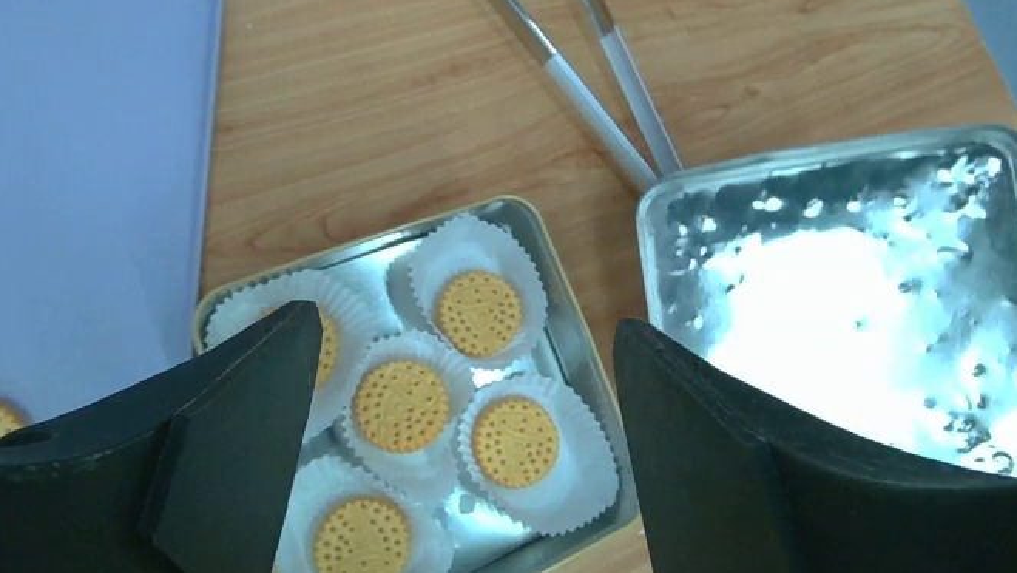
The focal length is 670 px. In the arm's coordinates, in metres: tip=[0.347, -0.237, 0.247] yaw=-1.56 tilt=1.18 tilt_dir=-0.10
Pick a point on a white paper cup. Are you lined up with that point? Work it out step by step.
White paper cup: at (567, 499)
Going straight down, the gripper lands at: (360, 388)
Error right in the image: about 0.114 m
Error up in the image: about -0.054 m
Image right, in the arm's axes = (cos(yaw), sin(yaw)) = (cos(-1.56), sin(-1.56)) = (0.011, -1.000)
Image up, in the arm's axes = (-sin(yaw), cos(yaw)) = (1.000, 0.011)
Move = error right * image right + error up * image up = 0.114 * (0.011, -1.000) + (-0.054) * (1.000, 0.011) = (-0.053, -0.115) m
Target = tip + move = (0.347, -0.237) + (-0.053, -0.115) = (0.294, -0.352) m
Distance to move = sqrt((-0.053)^2 + (-0.115)^2) = 0.127 m
Lined up (within 0.02 m)? 0.127 >= 0.02, so no
